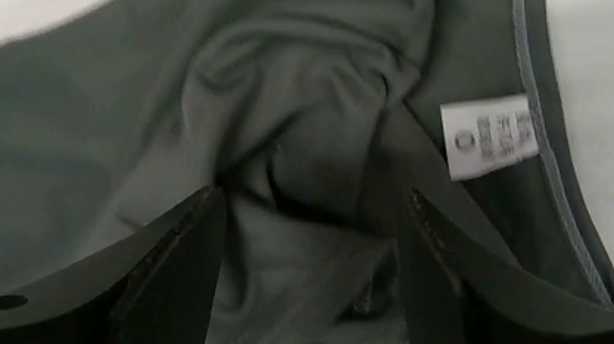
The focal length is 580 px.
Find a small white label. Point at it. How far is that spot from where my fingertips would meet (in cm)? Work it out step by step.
Where the fingertips would meet: at (310, 201), depth ≈ 14.9 cm
Small white label: at (489, 134), depth ≈ 20.0 cm
Ahead = object depth − fingertip depth = 20.0 − 14.9 = 5.1 cm
Right of the fingertips ≈ 6.0 cm
Down from the fingertips ≈ -1.7 cm
Total distance = √(ahead² + right² + down²) = √(5.1² + 6.0² + (-1.7)²) = 8.1 cm
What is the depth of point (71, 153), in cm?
24.1
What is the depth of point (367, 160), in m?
0.207
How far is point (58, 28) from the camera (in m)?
0.225
